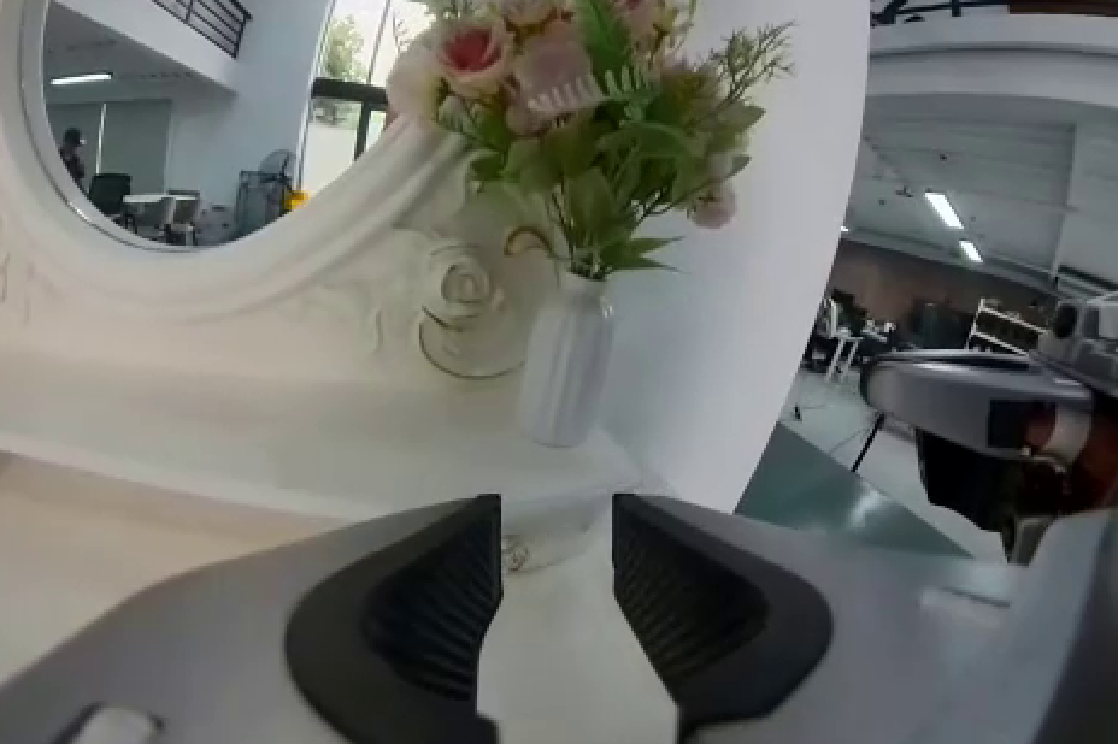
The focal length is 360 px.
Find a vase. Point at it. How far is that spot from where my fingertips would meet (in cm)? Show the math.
Where the fingertips would meet: at (579, 494), depth: about 11.0 cm
Vase: at (565, 355), depth: about 24.3 cm
Ahead = object depth - fingertip depth = 24.3 - 11.0 = 13.3 cm
Right of the fingertips: about -0.1 cm
Down from the fingertips: about -3.5 cm
Distance = sqrt(ahead^2 + right^2 + down^2) = sqrt(13.3^2 + (-0.1)^2 + (-3.5)^2) = 13.8 cm
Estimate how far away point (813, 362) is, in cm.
436.4
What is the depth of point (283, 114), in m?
2.133
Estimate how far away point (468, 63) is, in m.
0.133
